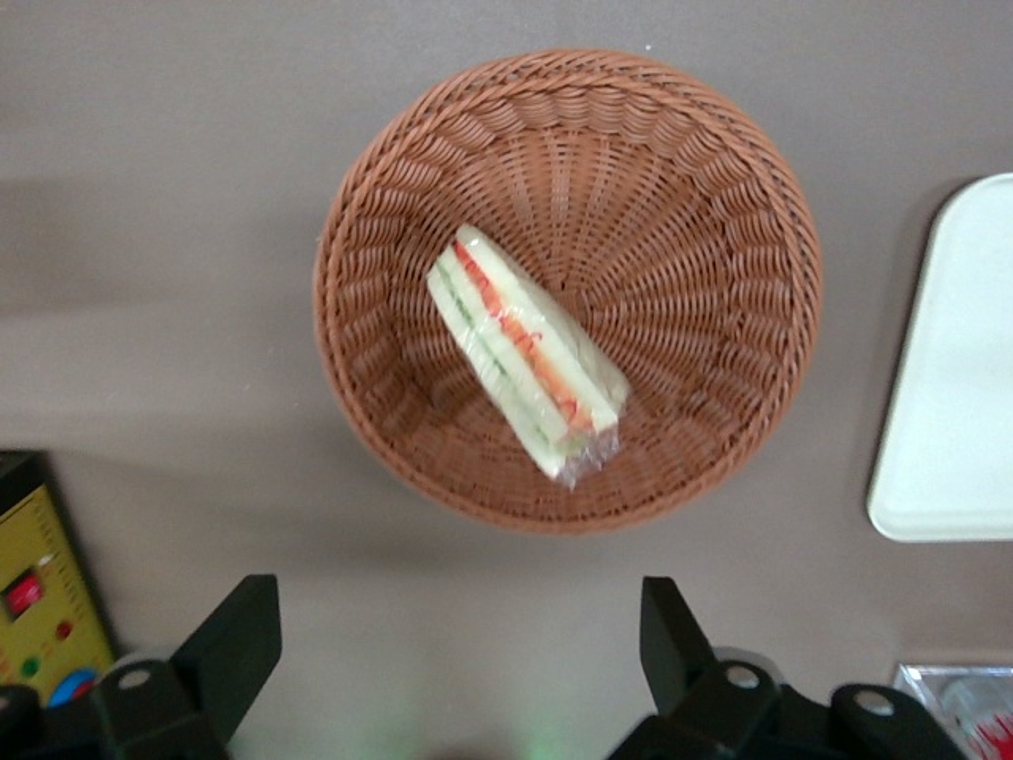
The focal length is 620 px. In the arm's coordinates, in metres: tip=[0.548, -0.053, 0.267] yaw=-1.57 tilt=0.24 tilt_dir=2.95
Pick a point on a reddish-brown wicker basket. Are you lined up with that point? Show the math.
Reddish-brown wicker basket: at (713, 238)
Going straight down, the gripper lands at: (501, 354)
Error right in the image ≈ 0.126 m
Error up in the image ≈ 0.050 m
Image right, in the arm's axes = (cos(yaw), sin(yaw)) = (cos(-1.57), sin(-1.57)) = (0.001, -1.000)
Image up, in the arm's axes = (-sin(yaw), cos(yaw)) = (1.000, 0.001)
Move = error right * image right + error up * image up = 0.126 * (0.001, -1.000) + 0.050 * (1.000, 0.001) = (0.050, -0.126) m
Goal = tip + move = (0.548, -0.053) + (0.050, -0.126) = (0.598, -0.179) m
Distance to move = sqrt(0.050^2 + (-0.126)^2) = 0.136 m
Lined up (within 0.02 m)? 0.136 >= 0.02, so no
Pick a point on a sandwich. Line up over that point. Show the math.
Sandwich: at (526, 355)
Going straight down, the gripper lands at: (501, 354)
Error right in the image ≈ 0.014 m
Error up in the image ≈ 0.003 m
Image right, in the arm's axes = (cos(yaw), sin(yaw)) = (cos(-1.57), sin(-1.57)) = (0.001, -1.000)
Image up, in the arm's axes = (-sin(yaw), cos(yaw)) = (1.000, 0.001)
Move = error right * image right + error up * image up = 0.014 * (0.001, -1.000) + 0.003 * (1.000, 0.001) = (0.003, -0.014) m
Goal = tip + move = (0.548, -0.053) + (0.003, -0.014) = (0.551, -0.067) m
Distance to move = sqrt(0.003^2 + (-0.014)^2) = 0.014 m
Lined up before moving (within 0.02 m)? 0.014 < 0.02, so yes
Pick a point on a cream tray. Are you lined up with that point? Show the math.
Cream tray: at (955, 380)
Going straight down, the gripper lands at: (501, 354)
Error right in the image ≈ 0.308 m
Error up in the image ≈ -0.049 m
Image right, in the arm's axes = (cos(yaw), sin(yaw)) = (cos(-1.57), sin(-1.57)) = (0.001, -1.000)
Image up, in the arm's axes = (-sin(yaw), cos(yaw)) = (1.000, 0.001)
Move = error right * image right + error up * image up = 0.308 * (0.001, -1.000) + (-0.049) * (1.000, 0.001) = (-0.049, -0.308) m
Goal = tip + move = (0.548, -0.053) + (-0.049, -0.308) = (0.499, -0.361) m
Distance to move = sqrt((-0.049)^2 + (-0.308)^2) = 0.312 m
Lined up (within 0.02 m)? 0.312 >= 0.02, so no
